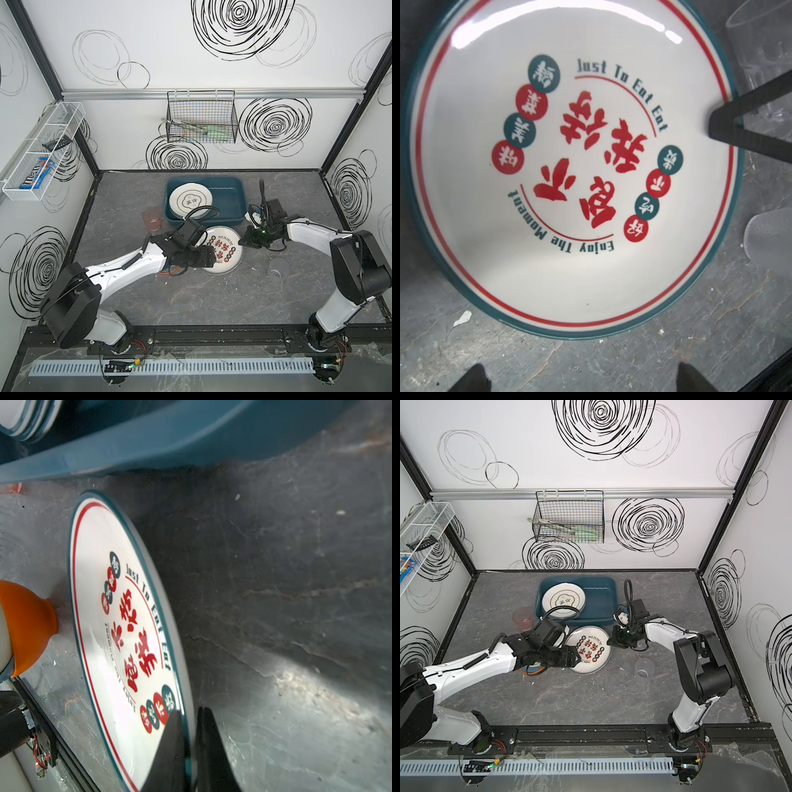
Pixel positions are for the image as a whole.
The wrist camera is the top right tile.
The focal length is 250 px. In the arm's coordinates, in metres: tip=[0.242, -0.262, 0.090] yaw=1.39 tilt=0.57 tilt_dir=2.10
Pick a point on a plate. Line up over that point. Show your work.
Plate: pixel (573, 168)
Where the gripper would land: (532, 310)
Error right in the picture ≈ 0.029 m
Error up in the picture ≈ 0.080 m
Picture right, in the arm's axes = (cos(yaw), sin(yaw)) = (cos(1.39), sin(1.39)) = (0.180, 0.984)
Picture up, in the arm's axes = (-sin(yaw), cos(yaw)) = (-0.984, 0.180)
Move = error right × picture right + error up × picture up = 0.029 × (0.180, 0.984) + 0.080 × (-0.984, 0.180) = (-0.073, 0.043) m
New position = tip + move = (0.242, -0.262) + (-0.073, 0.043) = (0.169, -0.219) m
Length of the move = √((-0.073)² + 0.043²) = 0.085 m
Already lined up (within 0.02 m)? 0.085 ≥ 0.02, so no
